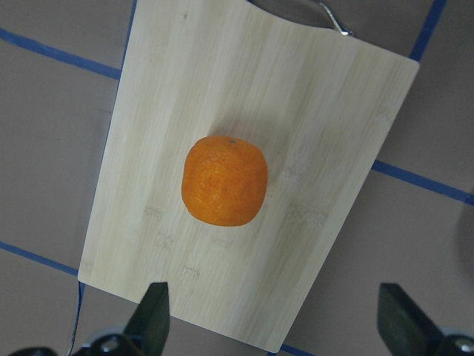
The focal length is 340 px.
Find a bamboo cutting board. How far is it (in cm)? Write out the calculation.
Pixel: (219, 67)
Opposite edges: (111, 121), (349, 208)
Apparent size = √((349 - 111)² + (208 - 121)²) = 253 px
True size ≈ 23.0 cm
Distance from the camera = focal length · true size / apparent size = 340 · 23.0 / 253 = 30.9 cm
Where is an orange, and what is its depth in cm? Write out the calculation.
Pixel: (226, 172)
Opposite edges: (217, 225), (232, 137)
Apparent size = √((232 - 217)² + (225 - 137)²) = 89 px
True size ≈ 6.9 cm
Distance from the camera = focal length · true size / apparent size = 340 · 6.9 / 89 = 26.4 cm
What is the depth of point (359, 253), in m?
0.329
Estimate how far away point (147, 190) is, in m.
0.330
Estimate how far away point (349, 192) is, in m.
0.305
